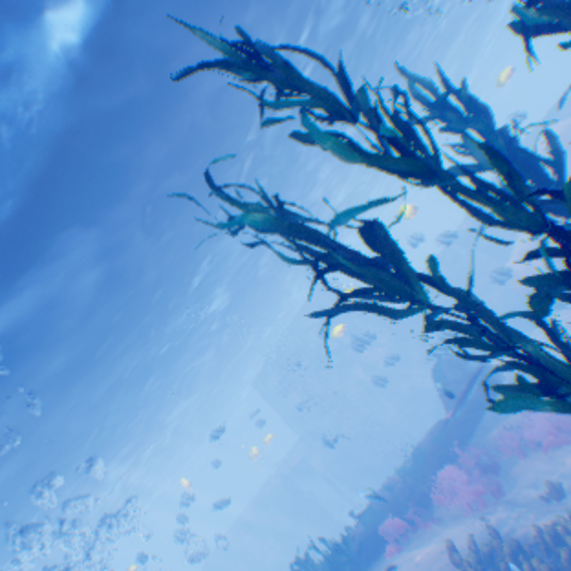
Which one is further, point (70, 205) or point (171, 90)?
point (171, 90)

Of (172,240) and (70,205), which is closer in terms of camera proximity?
(70,205)

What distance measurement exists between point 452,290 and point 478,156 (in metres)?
2.95

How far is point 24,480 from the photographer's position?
20.1m

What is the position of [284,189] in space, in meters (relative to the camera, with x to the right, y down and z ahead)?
(-0.28, -3.96, 25.44)

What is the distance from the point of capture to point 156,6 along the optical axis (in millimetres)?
10971

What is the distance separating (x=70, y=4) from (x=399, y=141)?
690 centimetres

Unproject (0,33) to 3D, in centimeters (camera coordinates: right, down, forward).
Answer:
(-417, -367, 814)

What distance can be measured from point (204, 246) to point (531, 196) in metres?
17.1

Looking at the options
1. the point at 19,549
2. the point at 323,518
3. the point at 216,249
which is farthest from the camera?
the point at 323,518

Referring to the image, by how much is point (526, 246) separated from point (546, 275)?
24585 mm

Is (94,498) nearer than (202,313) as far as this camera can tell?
No

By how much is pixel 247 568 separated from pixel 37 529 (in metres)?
16.0

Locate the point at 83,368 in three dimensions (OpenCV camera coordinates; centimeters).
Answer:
(-677, 279, 1845)

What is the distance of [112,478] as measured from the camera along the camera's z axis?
32.3 metres

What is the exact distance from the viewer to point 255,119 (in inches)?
718

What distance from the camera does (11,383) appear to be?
1473cm

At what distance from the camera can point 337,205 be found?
37.1 meters

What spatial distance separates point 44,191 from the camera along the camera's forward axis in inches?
440

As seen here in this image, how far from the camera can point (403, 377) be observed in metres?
34.2

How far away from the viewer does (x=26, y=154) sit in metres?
10.1

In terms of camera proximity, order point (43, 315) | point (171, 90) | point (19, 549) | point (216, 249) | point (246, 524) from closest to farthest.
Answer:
point (171, 90) < point (43, 315) < point (216, 249) < point (19, 549) < point (246, 524)

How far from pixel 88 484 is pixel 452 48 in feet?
102
